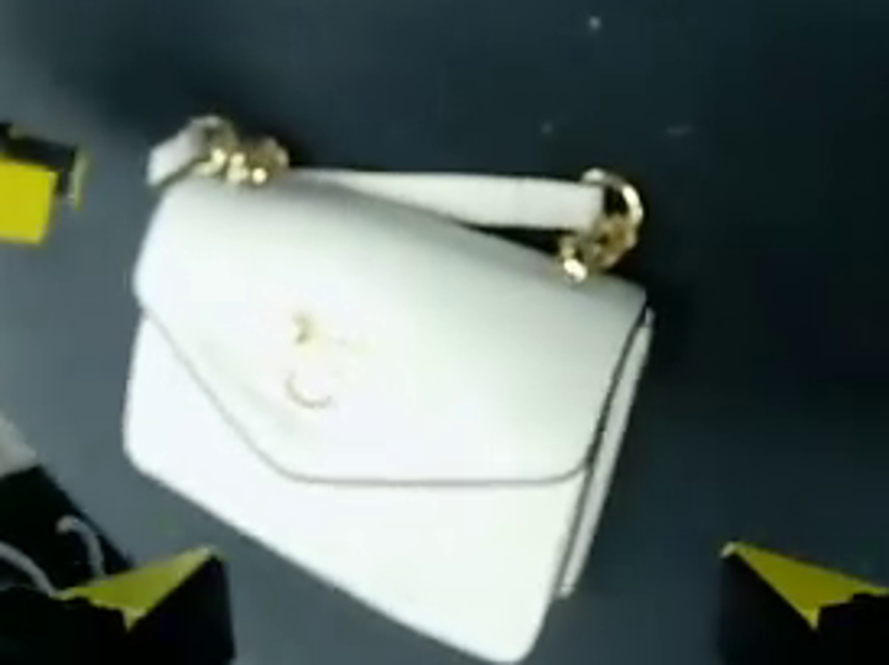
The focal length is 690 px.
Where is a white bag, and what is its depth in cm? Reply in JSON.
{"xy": [390, 390], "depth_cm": 22.0}
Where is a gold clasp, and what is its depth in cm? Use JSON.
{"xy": [585, 251], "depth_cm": 22.1}
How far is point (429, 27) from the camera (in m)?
0.259
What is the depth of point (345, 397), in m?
0.227
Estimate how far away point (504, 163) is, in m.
0.254
